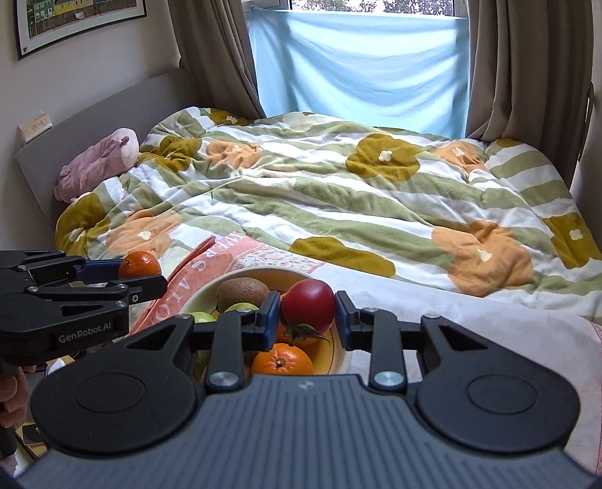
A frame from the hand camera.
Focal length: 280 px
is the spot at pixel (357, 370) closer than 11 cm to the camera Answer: No.
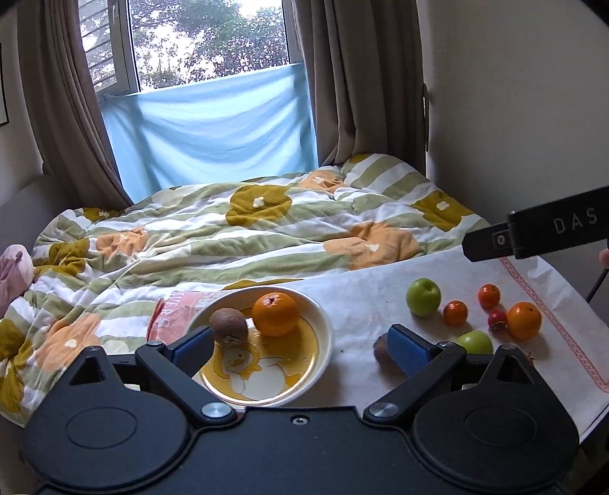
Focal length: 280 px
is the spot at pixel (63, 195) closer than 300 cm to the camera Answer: Yes.
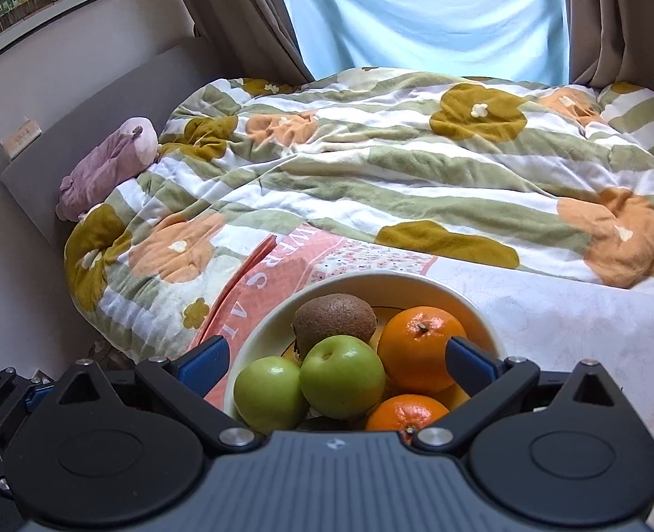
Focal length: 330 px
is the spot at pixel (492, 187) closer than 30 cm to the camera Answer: No.
